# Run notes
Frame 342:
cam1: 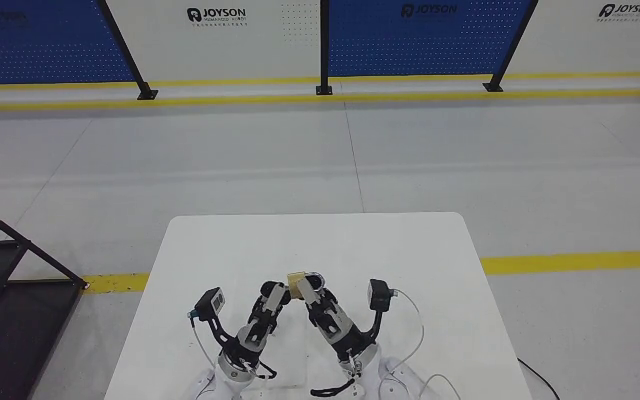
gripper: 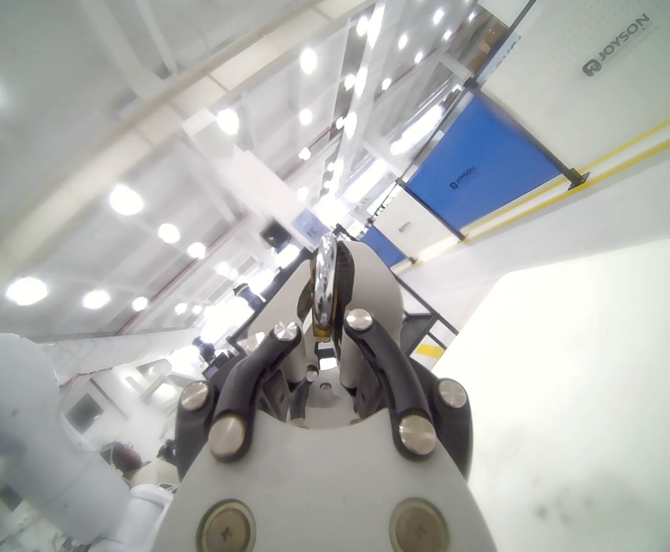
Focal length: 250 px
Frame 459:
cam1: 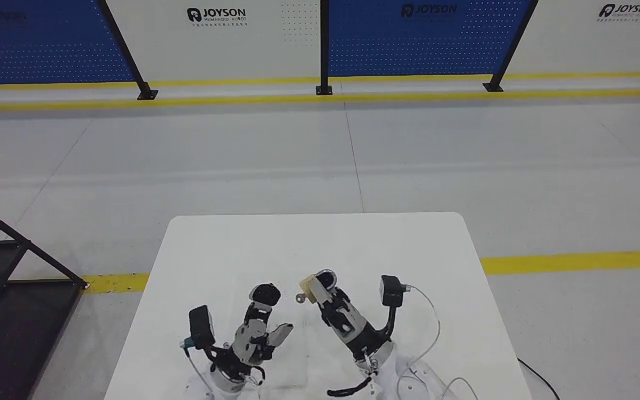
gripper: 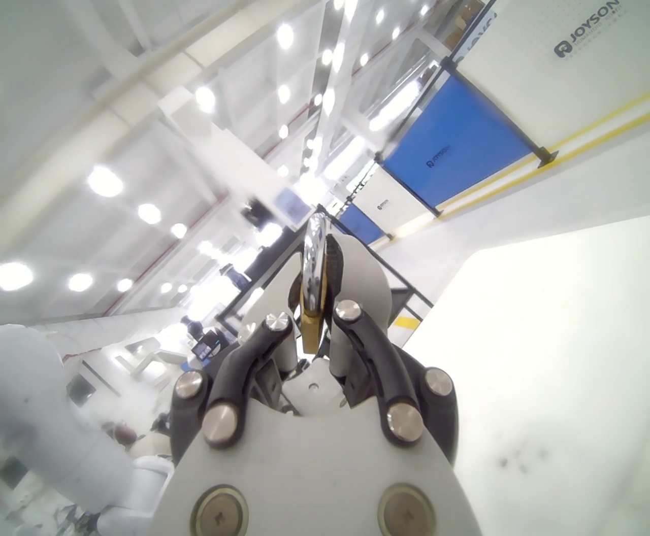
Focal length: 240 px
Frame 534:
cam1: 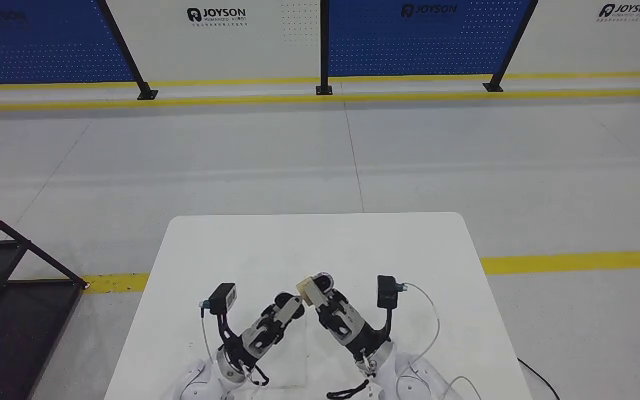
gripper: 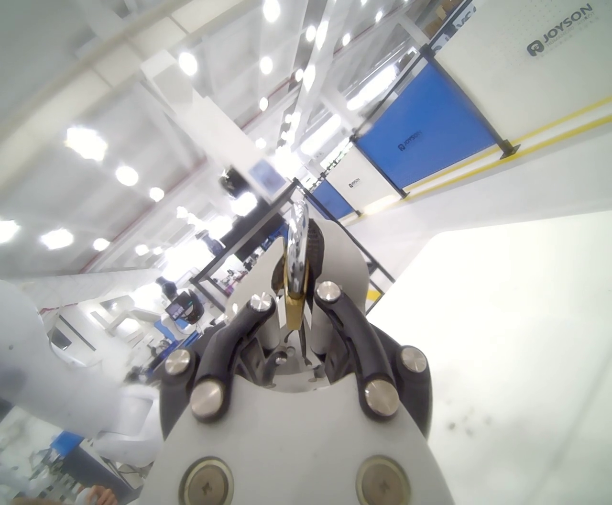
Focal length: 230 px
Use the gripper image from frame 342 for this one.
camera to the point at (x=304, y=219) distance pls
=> Around 357 centimeters
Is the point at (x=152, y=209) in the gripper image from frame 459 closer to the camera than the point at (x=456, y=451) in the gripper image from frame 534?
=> No
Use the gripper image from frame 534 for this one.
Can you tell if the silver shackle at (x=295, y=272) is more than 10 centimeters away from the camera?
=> Yes
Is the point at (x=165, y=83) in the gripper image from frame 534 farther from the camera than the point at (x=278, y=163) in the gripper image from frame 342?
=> No
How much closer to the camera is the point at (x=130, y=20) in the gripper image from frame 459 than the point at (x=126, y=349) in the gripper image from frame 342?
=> 245 centimeters
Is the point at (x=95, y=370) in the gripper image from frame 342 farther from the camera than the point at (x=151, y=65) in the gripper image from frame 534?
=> Yes
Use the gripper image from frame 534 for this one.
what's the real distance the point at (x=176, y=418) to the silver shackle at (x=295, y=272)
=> Around 7 centimeters
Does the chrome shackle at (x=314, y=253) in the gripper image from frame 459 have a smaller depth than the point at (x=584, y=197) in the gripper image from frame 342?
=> Yes
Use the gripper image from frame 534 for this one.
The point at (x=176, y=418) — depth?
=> Around 6 centimeters
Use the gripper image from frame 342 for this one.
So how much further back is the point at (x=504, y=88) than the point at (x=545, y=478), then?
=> Around 151 centimeters
